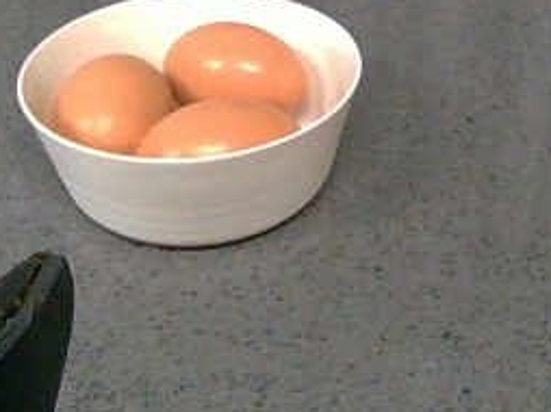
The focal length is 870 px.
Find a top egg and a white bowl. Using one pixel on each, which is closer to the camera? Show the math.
Top egg: pixel (228, 57), depth ≈ 32.7 cm
White bowl: pixel (194, 202), depth ≈ 27.0 cm
Compare the depths: 27.0 < 32.7
Answer: white bowl
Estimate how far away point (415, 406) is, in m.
0.24
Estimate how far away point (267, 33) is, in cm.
34.4
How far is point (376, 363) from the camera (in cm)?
25.0
